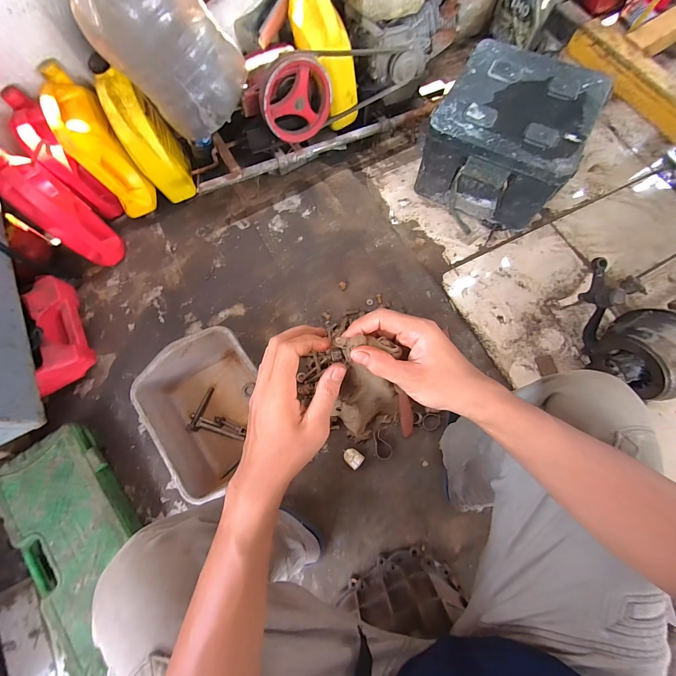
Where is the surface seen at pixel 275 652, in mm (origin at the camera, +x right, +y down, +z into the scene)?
(-58, 295, 291)

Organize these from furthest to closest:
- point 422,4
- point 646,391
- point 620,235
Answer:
point 620,235
point 422,4
point 646,391

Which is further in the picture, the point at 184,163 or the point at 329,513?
the point at 184,163

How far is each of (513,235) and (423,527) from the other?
84.1 cm

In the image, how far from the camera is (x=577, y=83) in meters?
0.786

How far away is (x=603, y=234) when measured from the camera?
930 mm

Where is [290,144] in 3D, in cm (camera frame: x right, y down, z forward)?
(-13.7, -55.4, 88.6)

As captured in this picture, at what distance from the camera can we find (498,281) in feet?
2.911

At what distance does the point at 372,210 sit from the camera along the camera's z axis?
962 millimetres

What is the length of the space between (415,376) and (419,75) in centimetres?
100.7

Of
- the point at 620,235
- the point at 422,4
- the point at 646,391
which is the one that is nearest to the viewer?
the point at 646,391

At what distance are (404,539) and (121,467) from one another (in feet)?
2.284

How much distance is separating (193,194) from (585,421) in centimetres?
111.3

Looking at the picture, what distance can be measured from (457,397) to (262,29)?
0.997 metres

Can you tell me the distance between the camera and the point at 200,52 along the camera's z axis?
0.682 metres

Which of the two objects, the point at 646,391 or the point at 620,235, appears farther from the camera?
the point at 620,235

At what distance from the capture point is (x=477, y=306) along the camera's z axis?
0.868m

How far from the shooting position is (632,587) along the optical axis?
0.902 feet

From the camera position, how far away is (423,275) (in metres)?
0.881

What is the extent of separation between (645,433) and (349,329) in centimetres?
29.8

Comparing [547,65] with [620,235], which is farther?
[620,235]

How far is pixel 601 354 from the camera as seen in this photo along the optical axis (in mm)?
715

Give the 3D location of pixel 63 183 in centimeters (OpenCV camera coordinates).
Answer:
(-71.5, -40.4, 80.8)
